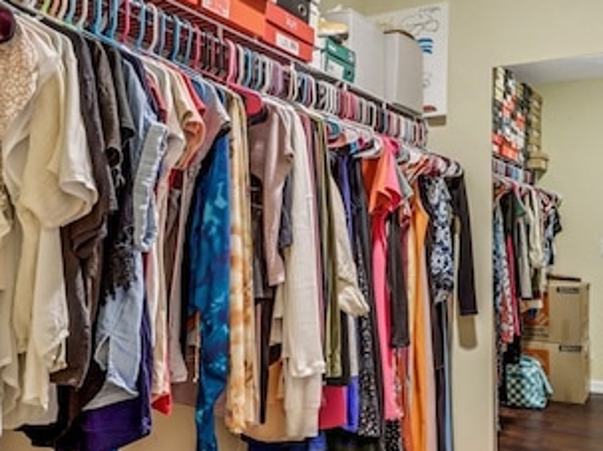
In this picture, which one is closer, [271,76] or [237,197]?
[237,197]

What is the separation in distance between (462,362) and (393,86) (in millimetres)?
1283

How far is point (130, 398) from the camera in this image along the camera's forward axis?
1100mm

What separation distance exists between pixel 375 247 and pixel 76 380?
1088 mm

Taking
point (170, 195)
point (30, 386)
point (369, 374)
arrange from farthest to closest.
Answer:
point (369, 374)
point (170, 195)
point (30, 386)

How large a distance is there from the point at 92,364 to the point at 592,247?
215 centimetres

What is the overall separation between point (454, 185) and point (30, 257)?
194 cm

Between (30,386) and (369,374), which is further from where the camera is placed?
(369,374)

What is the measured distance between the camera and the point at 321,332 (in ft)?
4.84

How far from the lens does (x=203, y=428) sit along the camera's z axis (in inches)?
50.7

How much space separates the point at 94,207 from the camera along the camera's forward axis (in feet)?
3.42

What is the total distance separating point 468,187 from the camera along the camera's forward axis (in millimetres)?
2679

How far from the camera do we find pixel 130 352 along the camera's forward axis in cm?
106

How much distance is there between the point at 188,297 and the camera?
53.0 inches

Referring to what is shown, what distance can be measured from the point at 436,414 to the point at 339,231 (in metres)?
1.18

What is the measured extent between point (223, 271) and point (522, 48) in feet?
6.32

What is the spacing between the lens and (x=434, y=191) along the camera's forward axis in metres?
2.33

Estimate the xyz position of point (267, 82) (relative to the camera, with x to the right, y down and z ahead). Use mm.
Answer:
(-87, -409, 1762)

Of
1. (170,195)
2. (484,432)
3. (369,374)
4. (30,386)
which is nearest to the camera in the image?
(30,386)

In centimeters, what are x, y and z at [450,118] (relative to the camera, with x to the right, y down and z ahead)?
(71, -50, 274)

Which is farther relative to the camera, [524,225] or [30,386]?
[524,225]

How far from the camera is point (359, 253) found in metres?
1.79

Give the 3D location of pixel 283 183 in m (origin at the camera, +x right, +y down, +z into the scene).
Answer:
(-0.04, -0.10, 1.47)
